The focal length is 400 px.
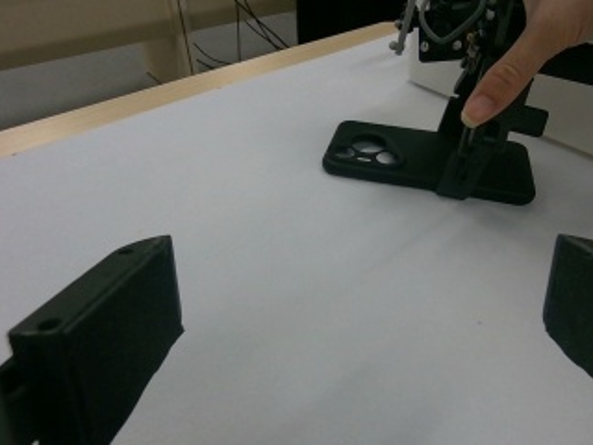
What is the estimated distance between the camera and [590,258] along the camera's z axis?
0.256 ft

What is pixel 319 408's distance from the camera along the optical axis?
0.191 m

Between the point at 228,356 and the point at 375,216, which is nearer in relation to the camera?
the point at 228,356

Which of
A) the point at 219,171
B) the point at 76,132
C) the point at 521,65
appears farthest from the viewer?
the point at 76,132

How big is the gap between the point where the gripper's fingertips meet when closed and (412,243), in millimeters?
172

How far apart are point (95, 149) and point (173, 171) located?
81 mm

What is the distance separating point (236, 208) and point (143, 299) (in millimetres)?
224

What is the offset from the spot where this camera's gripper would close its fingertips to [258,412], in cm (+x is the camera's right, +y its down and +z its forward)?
(-3.7, 8.2, 7.8)

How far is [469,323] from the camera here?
0.224 metres

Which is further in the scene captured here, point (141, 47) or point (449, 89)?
point (141, 47)

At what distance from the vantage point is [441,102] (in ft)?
1.420

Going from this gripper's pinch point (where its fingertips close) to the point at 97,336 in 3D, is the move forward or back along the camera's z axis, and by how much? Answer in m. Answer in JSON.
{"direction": "back", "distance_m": 0.045}

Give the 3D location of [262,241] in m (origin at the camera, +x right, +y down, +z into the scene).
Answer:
(-0.023, 0.013, 0.276)

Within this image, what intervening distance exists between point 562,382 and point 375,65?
427 millimetres

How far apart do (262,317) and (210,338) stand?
0.030 meters

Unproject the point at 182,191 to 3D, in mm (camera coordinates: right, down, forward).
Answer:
(-87, -24, 319)

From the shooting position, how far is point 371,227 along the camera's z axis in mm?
285

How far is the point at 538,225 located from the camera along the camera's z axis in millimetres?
284

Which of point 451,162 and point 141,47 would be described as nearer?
point 451,162

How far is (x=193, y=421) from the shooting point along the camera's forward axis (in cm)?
18.9

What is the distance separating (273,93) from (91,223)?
0.790 feet

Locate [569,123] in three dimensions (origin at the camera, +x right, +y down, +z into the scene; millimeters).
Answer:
(248, -90, 343)

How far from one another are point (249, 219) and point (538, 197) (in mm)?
230

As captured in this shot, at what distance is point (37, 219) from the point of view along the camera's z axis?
0.973ft

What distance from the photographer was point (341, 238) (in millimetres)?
278

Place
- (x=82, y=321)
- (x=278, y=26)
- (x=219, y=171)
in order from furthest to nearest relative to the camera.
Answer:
(x=278, y=26), (x=219, y=171), (x=82, y=321)

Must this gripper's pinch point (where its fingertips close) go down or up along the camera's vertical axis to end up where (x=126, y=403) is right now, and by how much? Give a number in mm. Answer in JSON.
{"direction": "down", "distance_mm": 25}
